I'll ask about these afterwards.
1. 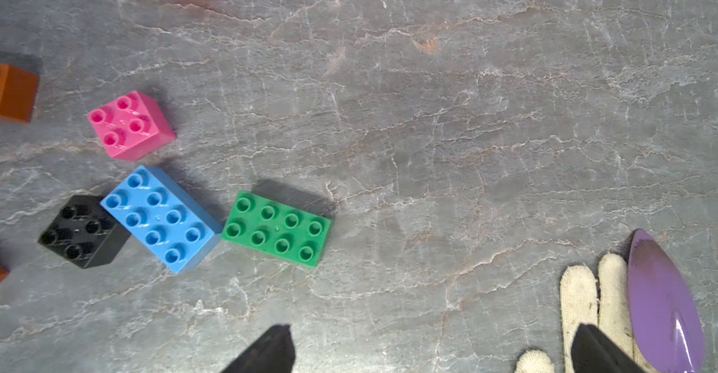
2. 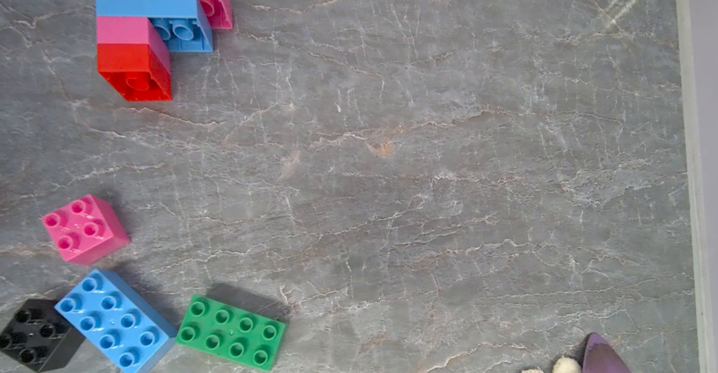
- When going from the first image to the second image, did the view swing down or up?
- up
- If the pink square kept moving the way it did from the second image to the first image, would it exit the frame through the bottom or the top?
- the top
